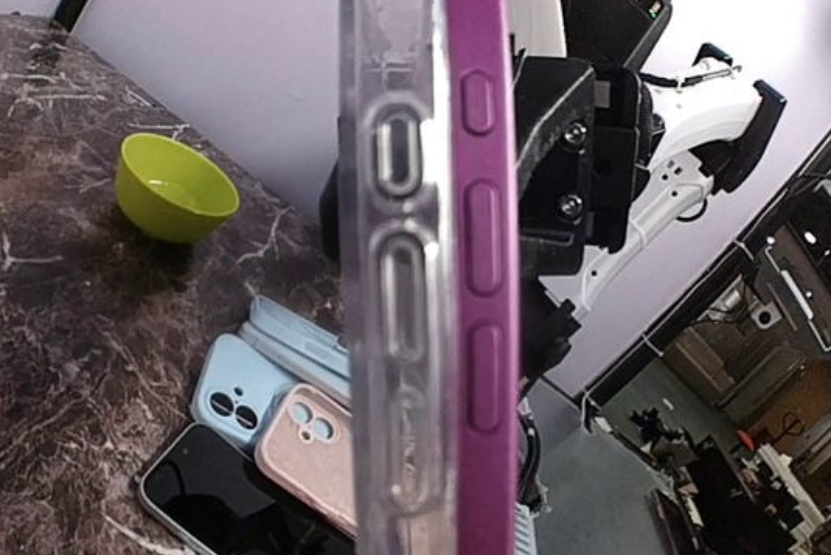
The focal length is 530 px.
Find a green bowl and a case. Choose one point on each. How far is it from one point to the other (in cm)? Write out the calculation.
Green bowl: at (182, 210), depth ≈ 35.8 cm
Case: at (396, 173), depth ≈ 5.3 cm
Offset in the image plane ≈ 18.4 cm
Depth offset = 35.8 - 5.3 = 30.5 cm
Total distance = sqrt(offset in the image plane^2 + depth offset^2) = sqrt(18.4^2 + 30.5^2) = 35.6 cm
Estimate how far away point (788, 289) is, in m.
0.644
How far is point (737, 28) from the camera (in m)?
0.577
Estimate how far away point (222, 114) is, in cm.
67.3
